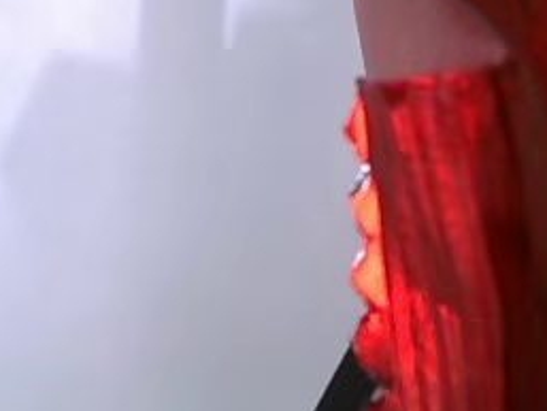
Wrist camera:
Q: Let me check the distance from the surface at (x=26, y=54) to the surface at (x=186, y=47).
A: Roughly 6.4 inches.
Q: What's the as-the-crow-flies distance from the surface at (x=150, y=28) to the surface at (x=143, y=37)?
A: Roughly 0.4 inches.
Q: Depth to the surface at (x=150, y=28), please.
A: Roughly 33.5 inches.
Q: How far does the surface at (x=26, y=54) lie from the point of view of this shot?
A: Roughly 34.8 inches.
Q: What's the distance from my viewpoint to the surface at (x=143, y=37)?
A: Roughly 33.7 inches.
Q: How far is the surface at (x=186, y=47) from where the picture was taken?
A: Roughly 33.6 inches.
